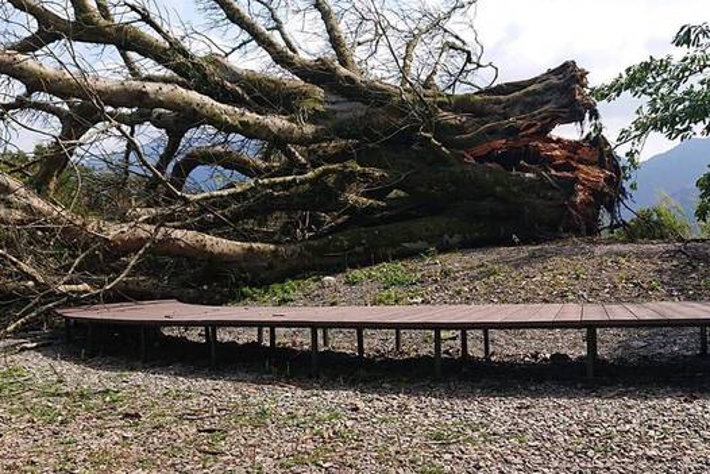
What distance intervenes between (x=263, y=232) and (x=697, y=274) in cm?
527

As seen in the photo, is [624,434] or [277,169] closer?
[624,434]

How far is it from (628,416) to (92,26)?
7655 mm

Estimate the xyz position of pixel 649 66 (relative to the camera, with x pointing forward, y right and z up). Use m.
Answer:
(10.86, 4.28, 2.47)

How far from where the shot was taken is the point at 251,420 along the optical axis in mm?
4198

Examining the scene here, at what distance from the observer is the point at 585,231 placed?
35.5ft

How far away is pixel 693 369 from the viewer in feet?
16.7

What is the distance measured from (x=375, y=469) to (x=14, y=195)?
536 centimetres

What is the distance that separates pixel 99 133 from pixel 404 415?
5.27m

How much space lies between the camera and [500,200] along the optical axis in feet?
35.1

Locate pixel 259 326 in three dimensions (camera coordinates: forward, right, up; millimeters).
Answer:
(5403, -665, -622)

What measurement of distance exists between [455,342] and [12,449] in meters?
3.81

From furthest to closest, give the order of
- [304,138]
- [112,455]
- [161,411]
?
[304,138]
[161,411]
[112,455]

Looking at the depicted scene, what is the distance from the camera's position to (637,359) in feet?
18.2

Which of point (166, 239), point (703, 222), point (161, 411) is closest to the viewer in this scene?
point (161, 411)

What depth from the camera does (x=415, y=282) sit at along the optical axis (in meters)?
8.53

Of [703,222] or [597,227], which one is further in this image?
[703,222]

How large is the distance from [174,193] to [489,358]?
449cm

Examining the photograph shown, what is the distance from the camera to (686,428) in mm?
3598

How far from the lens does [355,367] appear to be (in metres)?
5.72

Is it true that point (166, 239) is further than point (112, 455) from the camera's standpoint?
Yes

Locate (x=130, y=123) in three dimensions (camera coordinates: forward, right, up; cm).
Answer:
(955, -280, 142)

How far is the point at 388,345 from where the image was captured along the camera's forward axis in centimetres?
672
